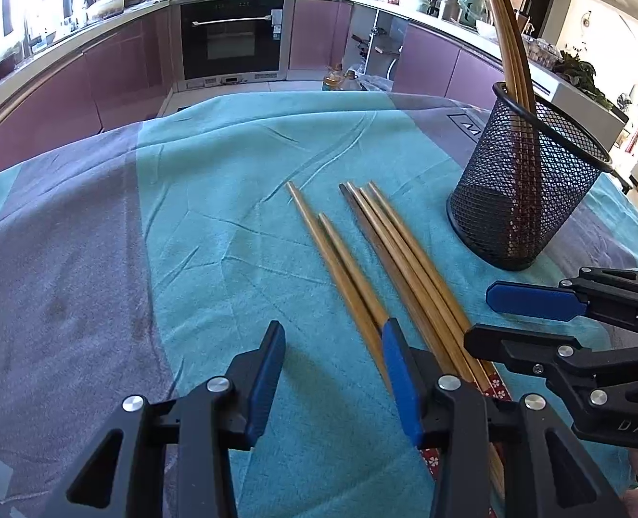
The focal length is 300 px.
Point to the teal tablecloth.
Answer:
[214, 250]

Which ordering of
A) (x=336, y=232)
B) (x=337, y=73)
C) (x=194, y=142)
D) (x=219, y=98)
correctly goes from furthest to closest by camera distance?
(x=337, y=73) → (x=219, y=98) → (x=194, y=142) → (x=336, y=232)

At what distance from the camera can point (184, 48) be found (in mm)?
1573

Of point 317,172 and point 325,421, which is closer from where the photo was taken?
point 325,421

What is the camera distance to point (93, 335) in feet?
0.355

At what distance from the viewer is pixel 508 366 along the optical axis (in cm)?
9.3

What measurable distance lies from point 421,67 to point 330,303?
1.234 metres

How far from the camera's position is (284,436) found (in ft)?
0.321

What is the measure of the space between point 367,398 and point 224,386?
62mm

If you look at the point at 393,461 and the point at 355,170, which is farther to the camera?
the point at 355,170

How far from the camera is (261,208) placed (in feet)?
0.546

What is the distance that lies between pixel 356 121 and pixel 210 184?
0.138 metres

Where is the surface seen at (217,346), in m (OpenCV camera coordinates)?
(-0.044, 0.037, 0.117)

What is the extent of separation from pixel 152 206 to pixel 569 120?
10.85 inches

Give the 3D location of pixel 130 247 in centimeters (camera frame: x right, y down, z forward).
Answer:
(-10.5, -0.6, 13.9)

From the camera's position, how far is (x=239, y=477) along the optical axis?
0.086 metres

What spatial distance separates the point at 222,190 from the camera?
17.1cm

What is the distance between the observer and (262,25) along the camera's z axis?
160.4 cm
